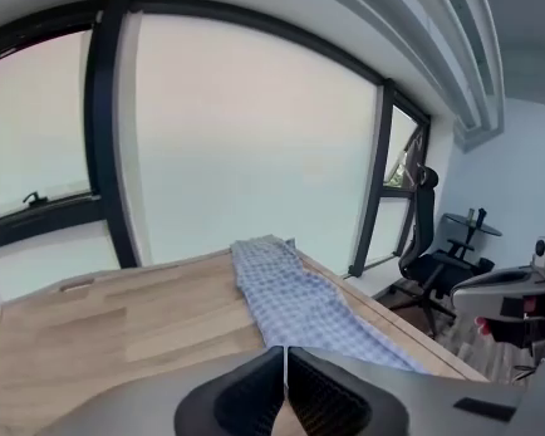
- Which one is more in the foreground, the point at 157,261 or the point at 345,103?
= point at 157,261
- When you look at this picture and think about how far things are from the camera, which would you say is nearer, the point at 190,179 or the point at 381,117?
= point at 190,179
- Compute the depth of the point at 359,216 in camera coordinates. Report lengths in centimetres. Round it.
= 156
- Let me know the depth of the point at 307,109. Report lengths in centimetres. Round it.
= 106
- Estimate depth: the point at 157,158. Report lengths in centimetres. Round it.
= 77
